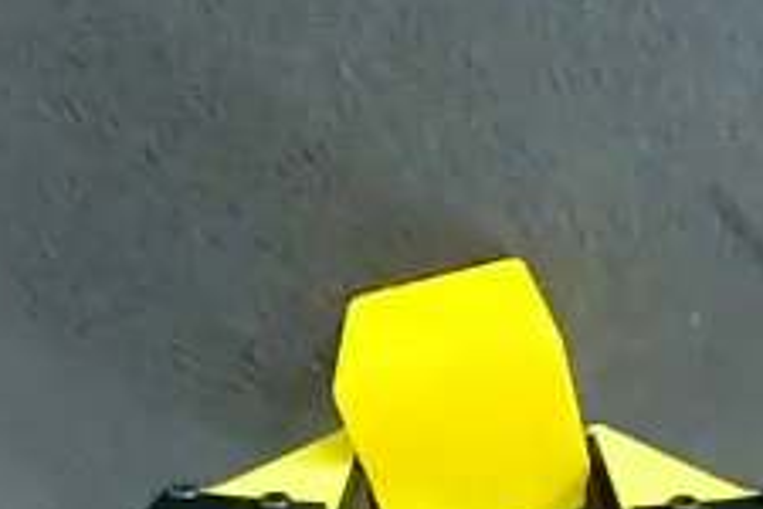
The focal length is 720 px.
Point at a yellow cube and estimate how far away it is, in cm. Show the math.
Position in the image: (456, 395)
Opposite edges: (347, 433), (571, 377)
Size in pixels = sqrt((571 - 347)^2 + (433 - 377)^2) = 231 px
Actual size ≈ 3.0 cm
Distance from the camera = focal length * actual size / size in pixels = 720 * 3.0 / 231 = 9.4 cm
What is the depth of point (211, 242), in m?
0.108
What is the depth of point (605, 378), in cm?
12.3
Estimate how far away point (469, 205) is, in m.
0.114
